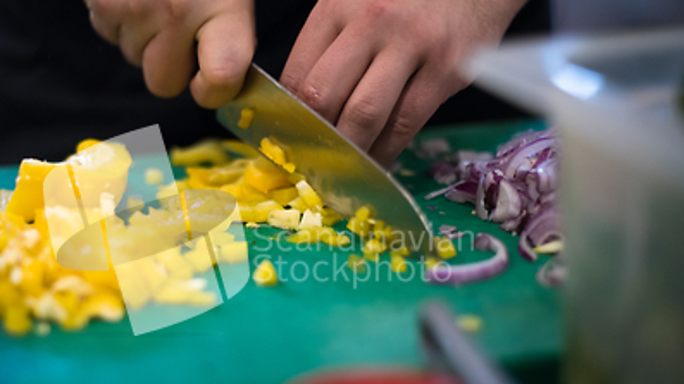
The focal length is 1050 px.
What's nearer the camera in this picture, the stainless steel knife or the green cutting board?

The green cutting board

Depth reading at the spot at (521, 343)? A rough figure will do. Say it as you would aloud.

Six hundred sixty millimetres

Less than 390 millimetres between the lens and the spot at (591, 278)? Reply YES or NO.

NO

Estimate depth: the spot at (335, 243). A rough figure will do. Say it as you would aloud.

Eight hundred sixteen millimetres

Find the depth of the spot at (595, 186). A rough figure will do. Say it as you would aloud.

Five hundred forty-seven millimetres

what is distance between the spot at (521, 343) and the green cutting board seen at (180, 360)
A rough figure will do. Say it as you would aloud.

Two hundred fifteen millimetres

